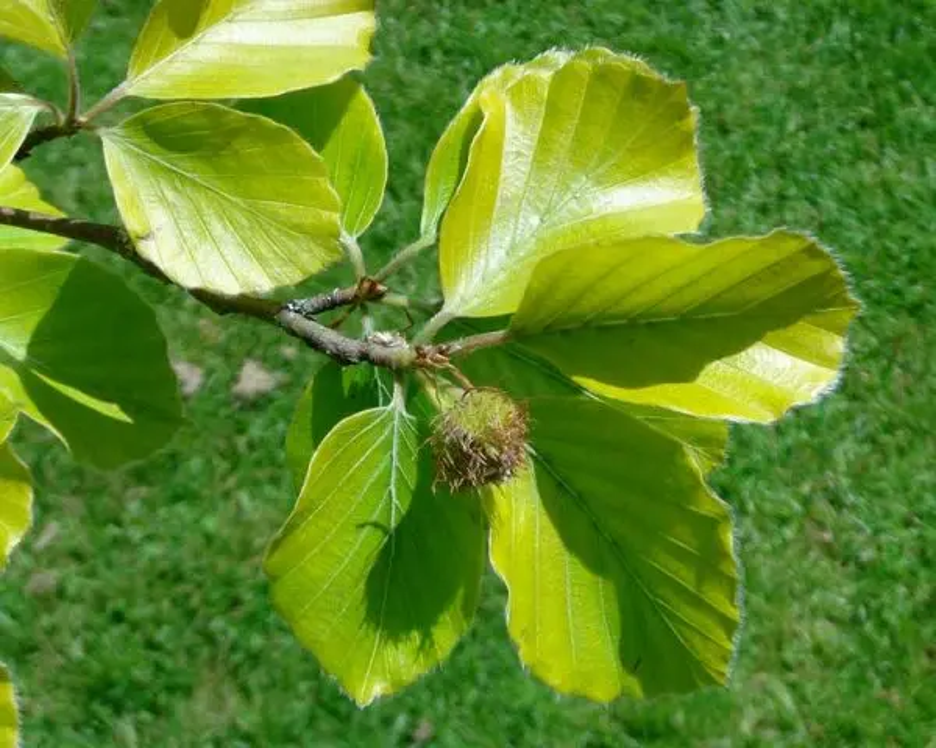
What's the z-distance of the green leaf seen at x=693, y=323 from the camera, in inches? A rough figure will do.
13 in.

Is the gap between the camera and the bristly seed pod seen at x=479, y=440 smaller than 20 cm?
No.

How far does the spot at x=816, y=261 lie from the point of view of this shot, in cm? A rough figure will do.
33 cm.

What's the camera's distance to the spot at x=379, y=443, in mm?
373 mm.

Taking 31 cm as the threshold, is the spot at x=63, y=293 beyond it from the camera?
Yes.

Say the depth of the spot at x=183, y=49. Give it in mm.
380 mm.

